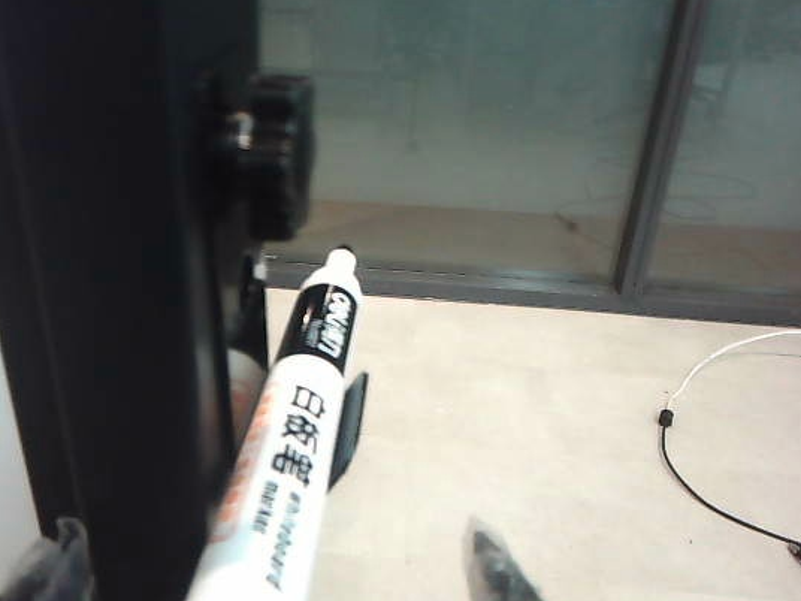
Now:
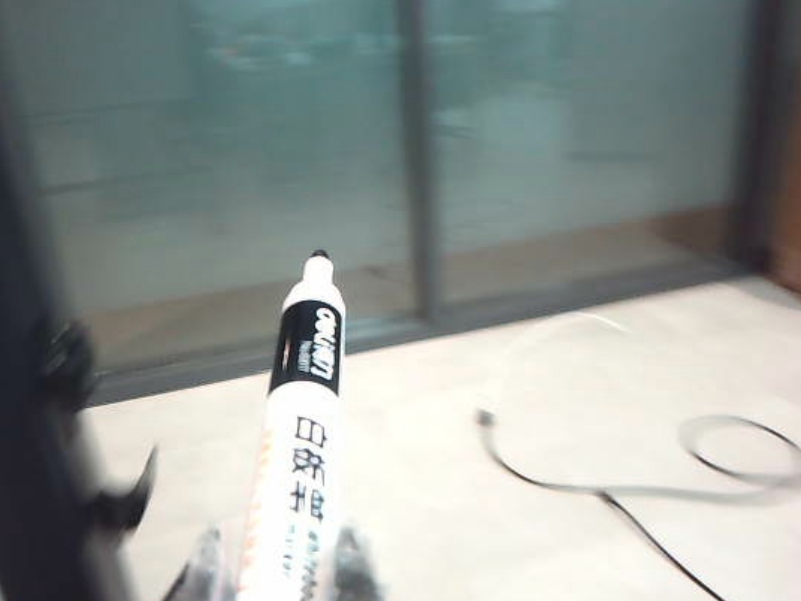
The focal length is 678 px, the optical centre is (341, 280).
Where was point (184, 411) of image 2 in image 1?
hidden
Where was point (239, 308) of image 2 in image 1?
[419, 228]
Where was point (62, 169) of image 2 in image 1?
[280, 43]
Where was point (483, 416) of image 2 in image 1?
[663, 415]
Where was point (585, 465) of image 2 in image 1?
[775, 504]
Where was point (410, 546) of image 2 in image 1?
[545, 526]
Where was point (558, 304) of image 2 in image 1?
[785, 312]
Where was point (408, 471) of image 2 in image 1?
[561, 446]
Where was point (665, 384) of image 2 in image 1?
out of view
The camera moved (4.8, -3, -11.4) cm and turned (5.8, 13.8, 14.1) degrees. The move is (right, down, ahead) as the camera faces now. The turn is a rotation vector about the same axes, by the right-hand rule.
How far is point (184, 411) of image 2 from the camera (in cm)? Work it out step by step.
Match in image 1: hidden, so can't triangulate
Depth ≈ 194.5 cm
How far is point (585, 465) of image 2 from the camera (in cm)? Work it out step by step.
Match in image 1: (775, 504)
Lens distortion: small
Without the rotation = (775, 504) rotated by (-5.8, -13.8, -14.1) degrees = (626, 465)
Disparity in x = 626 − 585 = 41 px
Pixels from centre = 626 − 341 = 285 px
Depth = (focal length × move right − pixels from centre × move ahead) / disparity = (678 × 4.8 − 285 × (-11.4)) / 41 = (3254.4 − (-3249)) / 41 = 6503.4 / 41 = 158.6 cm
